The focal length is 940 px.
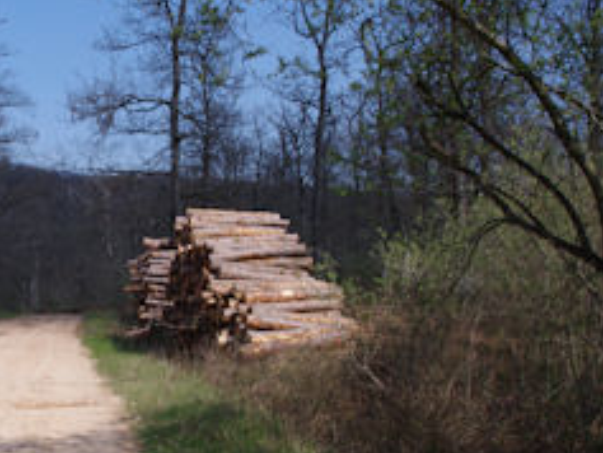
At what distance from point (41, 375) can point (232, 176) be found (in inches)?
1065

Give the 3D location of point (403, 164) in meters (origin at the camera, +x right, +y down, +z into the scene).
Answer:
(0.69, -0.44, 6.96)

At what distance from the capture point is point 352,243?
132 ft

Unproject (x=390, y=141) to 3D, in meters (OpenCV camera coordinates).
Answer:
(0.58, -0.58, 6.73)

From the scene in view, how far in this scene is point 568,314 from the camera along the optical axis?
780 cm

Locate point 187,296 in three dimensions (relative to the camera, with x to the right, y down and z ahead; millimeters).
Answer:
(-2073, 1266, 16955)

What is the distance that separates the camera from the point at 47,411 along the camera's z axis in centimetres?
1134

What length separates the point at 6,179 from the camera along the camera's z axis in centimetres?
4552

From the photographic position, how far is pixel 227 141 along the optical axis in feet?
134

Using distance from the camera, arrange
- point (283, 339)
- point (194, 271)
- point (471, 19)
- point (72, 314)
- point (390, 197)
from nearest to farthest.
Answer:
1. point (471, 19)
2. point (390, 197)
3. point (283, 339)
4. point (194, 271)
5. point (72, 314)

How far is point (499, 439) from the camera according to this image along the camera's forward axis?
7688 millimetres

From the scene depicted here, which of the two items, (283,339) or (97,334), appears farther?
(97,334)

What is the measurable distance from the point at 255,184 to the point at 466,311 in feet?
115

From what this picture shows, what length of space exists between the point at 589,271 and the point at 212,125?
29.3 meters

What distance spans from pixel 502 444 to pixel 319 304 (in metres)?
6.98

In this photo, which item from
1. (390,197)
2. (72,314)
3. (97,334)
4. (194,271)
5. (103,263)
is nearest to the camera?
(390,197)

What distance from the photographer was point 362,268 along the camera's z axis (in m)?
19.7

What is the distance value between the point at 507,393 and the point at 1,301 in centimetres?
4568

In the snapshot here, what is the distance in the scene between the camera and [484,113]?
658cm

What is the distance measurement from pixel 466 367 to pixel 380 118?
2744 millimetres

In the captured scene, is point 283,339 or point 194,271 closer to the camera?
point 283,339

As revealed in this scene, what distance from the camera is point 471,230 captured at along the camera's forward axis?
9.75 meters
